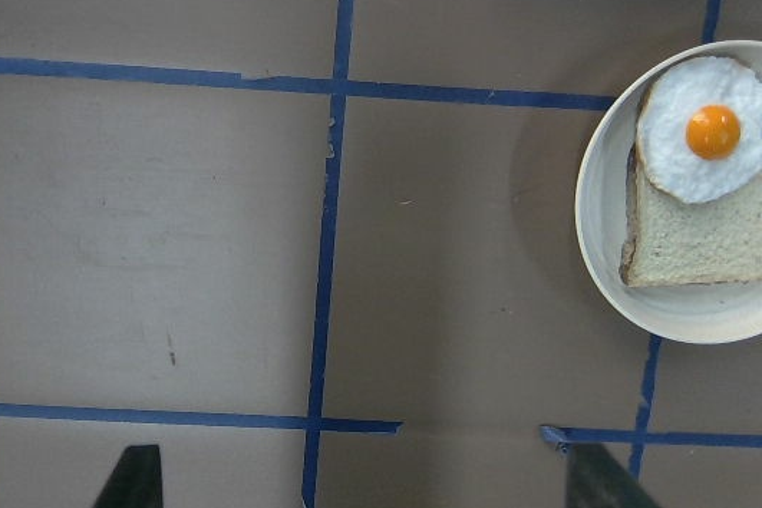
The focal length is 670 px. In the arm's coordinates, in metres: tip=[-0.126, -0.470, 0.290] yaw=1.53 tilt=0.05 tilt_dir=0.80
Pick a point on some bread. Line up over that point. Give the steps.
Bread: pixel (680, 241)
Going straight down, the gripper lands at: (312, 243)
Gap right in the image ≈ 0.244 m
Gap up in the image ≈ -0.001 m
Image right, in the arm's axes = (cos(yaw), sin(yaw)) = (cos(1.53), sin(1.53)) = (0.041, 0.999)
Image up, in the arm's axes = (-sin(yaw), cos(yaw)) = (-0.999, 0.041)
Move = gap right × image right + gap up × image up = 0.244 × (0.041, 0.999) + (-0.001) × (-0.999, 0.041) = (0.011, 0.244) m
New position = tip + move = (-0.126, -0.470) + (0.011, 0.244) = (-0.115, -0.226) m
Length of the move = √(0.011² + 0.244²) = 0.244 m
Lined up to begin with (within 0.02 m)? 0.244 ≥ 0.02, so no
